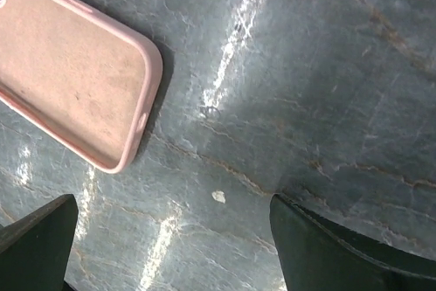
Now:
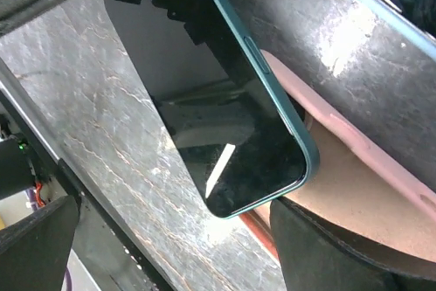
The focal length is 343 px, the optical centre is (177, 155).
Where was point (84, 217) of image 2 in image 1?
out of view
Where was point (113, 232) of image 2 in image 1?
out of view
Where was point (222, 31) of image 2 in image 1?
out of view
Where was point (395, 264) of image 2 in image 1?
on the gripper
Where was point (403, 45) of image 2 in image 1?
out of view
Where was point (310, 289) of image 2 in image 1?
on the gripper
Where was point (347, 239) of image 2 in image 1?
on the gripper
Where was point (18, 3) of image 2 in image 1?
out of view
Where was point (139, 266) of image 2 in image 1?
out of view
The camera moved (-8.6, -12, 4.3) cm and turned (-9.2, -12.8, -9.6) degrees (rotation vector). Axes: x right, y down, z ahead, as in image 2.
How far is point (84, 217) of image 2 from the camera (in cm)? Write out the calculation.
Match in image 1: out of view, so can't triangulate
Depth ≈ 36.3 cm
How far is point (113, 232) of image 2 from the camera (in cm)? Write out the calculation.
Match in image 1: out of view, so can't triangulate
Depth ≈ 32.7 cm
